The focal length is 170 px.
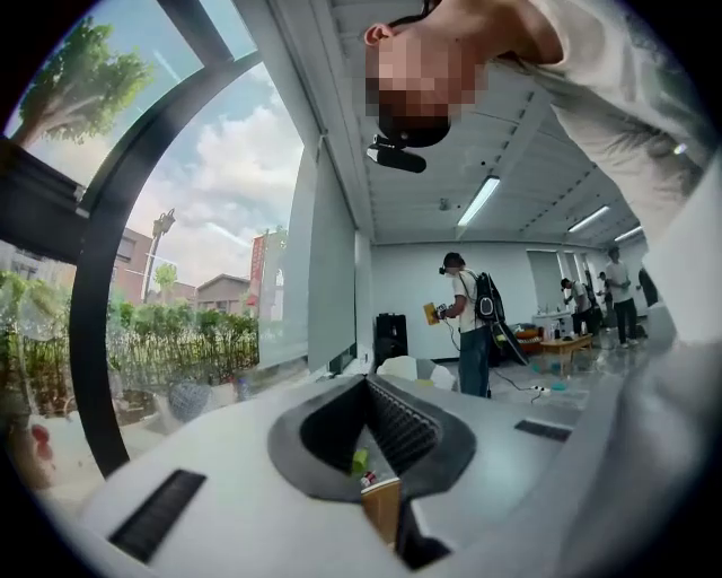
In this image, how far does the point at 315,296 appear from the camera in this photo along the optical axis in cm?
107.3

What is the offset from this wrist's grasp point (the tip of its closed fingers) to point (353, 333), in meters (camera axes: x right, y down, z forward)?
(-0.112, 0.560, 2.263)

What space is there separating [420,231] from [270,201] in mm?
3624

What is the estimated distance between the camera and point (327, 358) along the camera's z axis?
1.212 metres

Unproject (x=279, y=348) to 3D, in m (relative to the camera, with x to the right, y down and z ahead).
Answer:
(-0.379, 0.268, 0.724)

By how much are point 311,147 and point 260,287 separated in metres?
1.155

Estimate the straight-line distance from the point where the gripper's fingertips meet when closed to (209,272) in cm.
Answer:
56.0

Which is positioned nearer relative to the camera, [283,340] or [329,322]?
[283,340]

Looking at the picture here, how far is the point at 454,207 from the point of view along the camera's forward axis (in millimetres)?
2714

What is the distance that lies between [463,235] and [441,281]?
1.239 meters

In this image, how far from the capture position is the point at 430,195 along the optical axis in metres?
2.492

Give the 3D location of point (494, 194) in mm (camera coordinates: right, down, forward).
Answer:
(2298, -1650, 2258)

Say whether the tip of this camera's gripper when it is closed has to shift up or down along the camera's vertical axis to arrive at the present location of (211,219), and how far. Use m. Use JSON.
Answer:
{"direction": "up", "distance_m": 0.271}

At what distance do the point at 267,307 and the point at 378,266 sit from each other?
3.342 metres

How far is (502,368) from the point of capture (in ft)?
7.337

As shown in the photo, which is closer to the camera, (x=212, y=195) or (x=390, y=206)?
(x=212, y=195)

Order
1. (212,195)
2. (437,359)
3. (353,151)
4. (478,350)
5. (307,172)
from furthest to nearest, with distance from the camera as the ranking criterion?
1. (437,359)
2. (353,151)
3. (478,350)
4. (307,172)
5. (212,195)

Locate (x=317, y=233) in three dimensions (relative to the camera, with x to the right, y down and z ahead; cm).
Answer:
(-31.1, -41.1, 116.5)

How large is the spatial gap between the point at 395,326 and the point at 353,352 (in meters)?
1.001

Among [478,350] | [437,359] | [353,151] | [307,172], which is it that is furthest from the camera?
[437,359]

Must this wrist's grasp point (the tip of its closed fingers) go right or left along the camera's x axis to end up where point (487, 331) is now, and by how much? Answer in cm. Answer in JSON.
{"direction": "right", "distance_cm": 111.9}

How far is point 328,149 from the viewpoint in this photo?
138.0 cm

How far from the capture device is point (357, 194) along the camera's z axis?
2182 mm

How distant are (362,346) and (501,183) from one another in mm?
3422

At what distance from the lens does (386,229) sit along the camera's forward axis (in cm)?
358.7

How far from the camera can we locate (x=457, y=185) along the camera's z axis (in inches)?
86.34

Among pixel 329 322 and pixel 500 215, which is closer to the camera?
pixel 329 322
